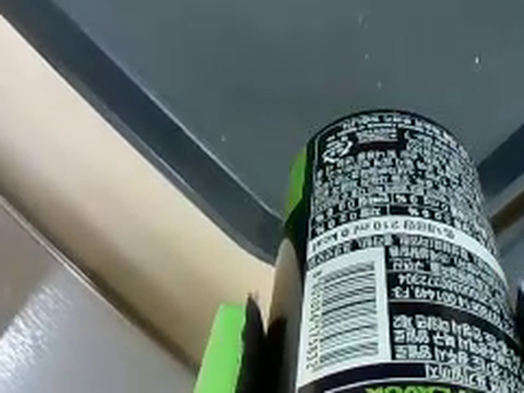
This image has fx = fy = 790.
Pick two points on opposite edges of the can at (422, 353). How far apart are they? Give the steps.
Physical size ≈ 4.1 cm
Edges: (277, 353), (522, 353)
Apparent size = 522 - 277 = 245 px
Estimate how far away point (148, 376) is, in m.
0.32
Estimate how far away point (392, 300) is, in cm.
12.6
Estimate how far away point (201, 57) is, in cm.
27.8
